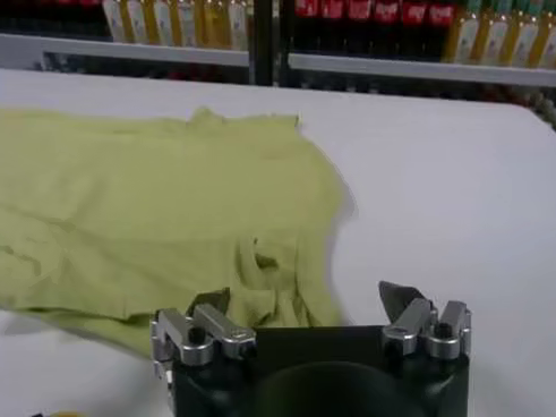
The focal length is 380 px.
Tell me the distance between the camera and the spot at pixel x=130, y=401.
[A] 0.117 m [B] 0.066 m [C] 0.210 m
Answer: C
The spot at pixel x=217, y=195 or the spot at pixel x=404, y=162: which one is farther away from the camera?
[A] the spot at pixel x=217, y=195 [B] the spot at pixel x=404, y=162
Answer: B
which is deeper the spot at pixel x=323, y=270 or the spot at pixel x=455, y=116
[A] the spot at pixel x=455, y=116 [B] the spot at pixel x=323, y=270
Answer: A
